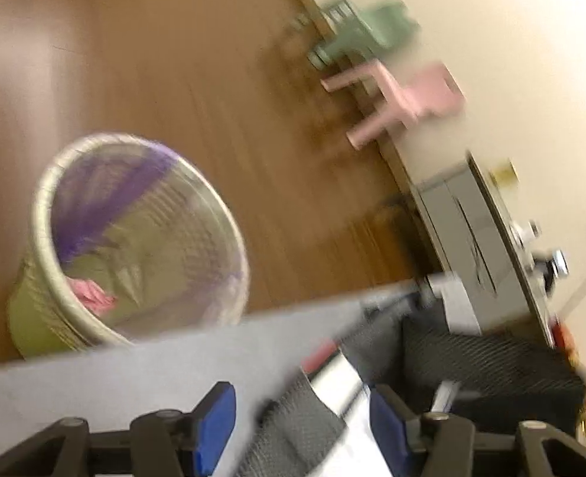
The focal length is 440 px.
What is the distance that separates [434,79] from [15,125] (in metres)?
1.798

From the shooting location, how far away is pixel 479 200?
1.549 meters

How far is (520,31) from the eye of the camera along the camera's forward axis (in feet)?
5.640

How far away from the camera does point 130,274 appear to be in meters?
0.612

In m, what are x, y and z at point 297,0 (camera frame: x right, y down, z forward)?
(0.015, -1.375, 2.304)

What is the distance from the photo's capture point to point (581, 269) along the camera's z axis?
62.19 inches

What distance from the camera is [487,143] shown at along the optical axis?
1833mm

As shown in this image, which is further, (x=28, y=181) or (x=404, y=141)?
(x=404, y=141)

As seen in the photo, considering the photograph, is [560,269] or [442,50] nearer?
[560,269]

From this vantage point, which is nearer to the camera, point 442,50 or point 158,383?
point 158,383

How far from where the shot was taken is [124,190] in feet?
1.731

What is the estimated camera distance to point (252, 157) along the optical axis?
3.957 ft

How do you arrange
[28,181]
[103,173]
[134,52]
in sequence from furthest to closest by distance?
[134,52], [28,181], [103,173]

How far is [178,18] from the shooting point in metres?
1.238

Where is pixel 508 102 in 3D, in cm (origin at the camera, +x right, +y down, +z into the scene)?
(95.4, -63.9, 177.2)

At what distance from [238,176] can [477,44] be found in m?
1.457

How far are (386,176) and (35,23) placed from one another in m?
1.600

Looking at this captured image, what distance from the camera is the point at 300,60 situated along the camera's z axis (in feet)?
6.075

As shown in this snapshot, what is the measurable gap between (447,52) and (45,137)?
1.841 metres

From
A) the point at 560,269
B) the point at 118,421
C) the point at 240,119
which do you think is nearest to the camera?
the point at 118,421

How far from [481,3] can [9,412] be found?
2.316 meters

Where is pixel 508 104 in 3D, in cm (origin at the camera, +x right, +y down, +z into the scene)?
(95.2, -62.7, 177.1)

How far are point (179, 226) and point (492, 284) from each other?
129.5 cm
